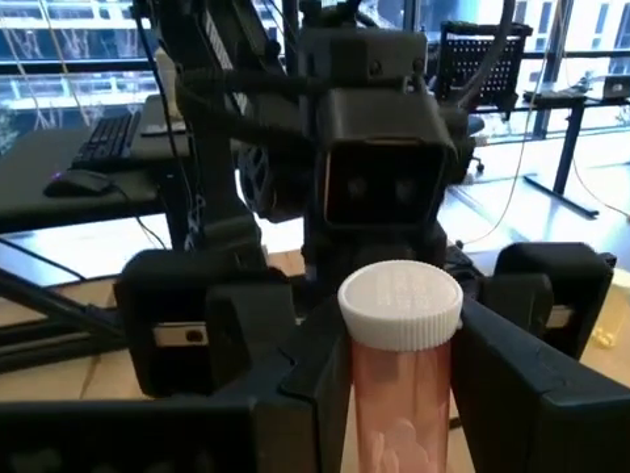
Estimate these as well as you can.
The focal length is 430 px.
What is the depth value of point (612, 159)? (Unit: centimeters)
Approx. 366.9 cm.
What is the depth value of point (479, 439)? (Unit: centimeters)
Approx. 7.7 cm.
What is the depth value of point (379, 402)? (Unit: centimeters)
Approx. 8.9 cm.
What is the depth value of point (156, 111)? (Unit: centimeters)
Approx. 116.3 cm.
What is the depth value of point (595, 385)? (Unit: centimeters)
Approx. 5.7 cm.
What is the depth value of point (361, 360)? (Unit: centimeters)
Approx. 8.8 cm.
